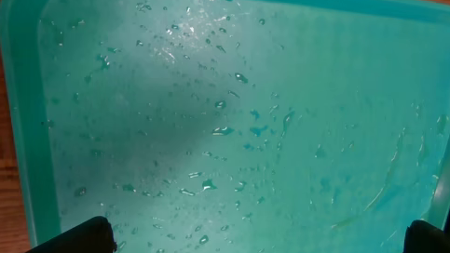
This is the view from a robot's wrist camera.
Q1. How far must you still advance to be level with the tray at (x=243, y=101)? Report lengths in inches. Tell me briefly.
A1. Something like 5.9 inches.

Q2. Should the jaws be shifted right to match up with the tray?
A2. no

